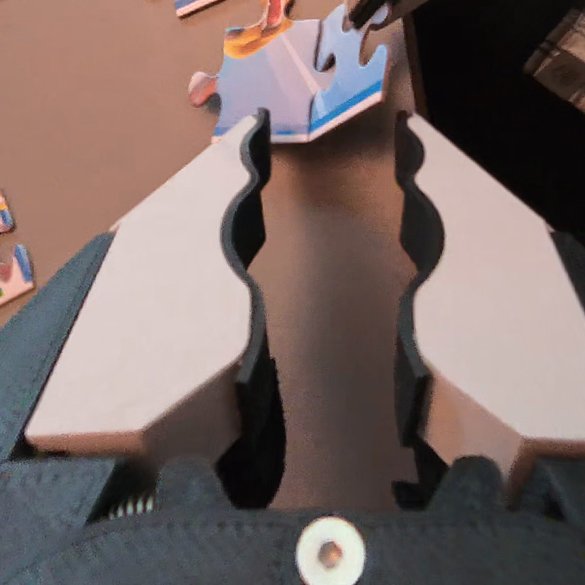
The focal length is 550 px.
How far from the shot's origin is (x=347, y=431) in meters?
0.161

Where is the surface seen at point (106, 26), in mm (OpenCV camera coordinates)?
(-63, -92, 179)

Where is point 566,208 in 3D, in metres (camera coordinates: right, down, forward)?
(0.125, -0.039, 0.235)

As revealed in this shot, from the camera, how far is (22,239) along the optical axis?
19.8 cm

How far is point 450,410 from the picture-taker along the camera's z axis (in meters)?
0.071

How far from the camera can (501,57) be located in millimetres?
248

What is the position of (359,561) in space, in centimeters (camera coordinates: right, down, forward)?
(0.7, 2.3, 5.5)

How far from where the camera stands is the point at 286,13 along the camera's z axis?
15.4 cm

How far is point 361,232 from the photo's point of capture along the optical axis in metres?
0.154

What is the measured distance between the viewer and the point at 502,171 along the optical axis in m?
0.250

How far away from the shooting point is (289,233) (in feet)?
0.531

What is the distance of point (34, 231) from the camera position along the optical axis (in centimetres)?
19.6
